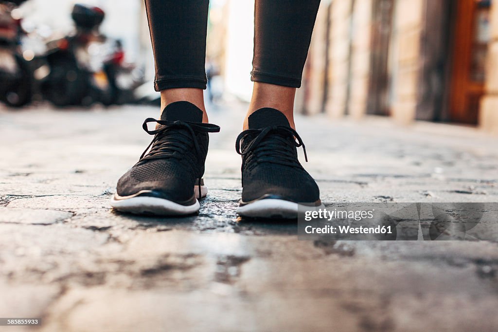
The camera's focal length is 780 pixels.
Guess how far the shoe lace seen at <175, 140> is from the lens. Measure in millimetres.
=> 1038 millimetres.
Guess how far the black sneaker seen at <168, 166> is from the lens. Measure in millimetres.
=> 1003 millimetres.
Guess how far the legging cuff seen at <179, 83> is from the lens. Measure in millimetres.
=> 1056 millimetres.
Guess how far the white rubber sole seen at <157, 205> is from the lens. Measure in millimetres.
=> 955 millimetres.
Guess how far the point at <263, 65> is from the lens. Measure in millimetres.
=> 1048 millimetres.
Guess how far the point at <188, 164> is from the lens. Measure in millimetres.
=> 1027 millimetres.
